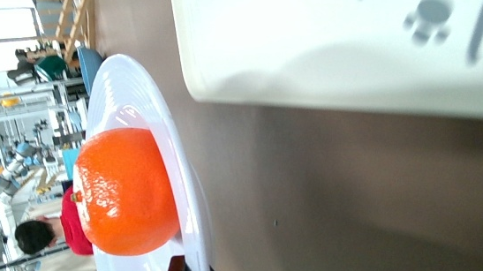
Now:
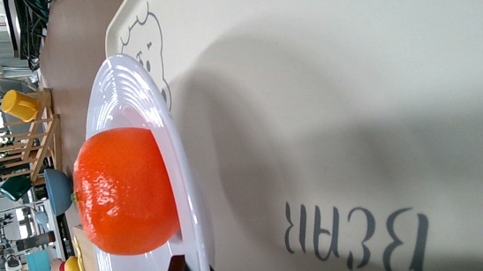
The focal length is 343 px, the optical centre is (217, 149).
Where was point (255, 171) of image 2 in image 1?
out of view
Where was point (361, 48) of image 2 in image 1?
out of view
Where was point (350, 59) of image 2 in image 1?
out of view
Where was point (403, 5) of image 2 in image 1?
out of view
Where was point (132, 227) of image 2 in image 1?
moved
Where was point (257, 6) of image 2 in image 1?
out of view
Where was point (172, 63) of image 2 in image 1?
out of view
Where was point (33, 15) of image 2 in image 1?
out of view
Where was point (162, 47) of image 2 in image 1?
out of view
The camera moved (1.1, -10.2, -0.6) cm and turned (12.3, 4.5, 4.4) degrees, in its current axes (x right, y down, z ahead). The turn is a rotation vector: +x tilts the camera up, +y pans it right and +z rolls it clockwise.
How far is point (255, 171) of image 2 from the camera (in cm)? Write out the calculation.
Same point in image 1: out of view, so can't triangulate
Depth ≈ 20.7 cm
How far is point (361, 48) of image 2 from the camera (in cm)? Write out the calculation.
Same point in image 1: out of view, so can't triangulate
Depth ≈ 13.4 cm
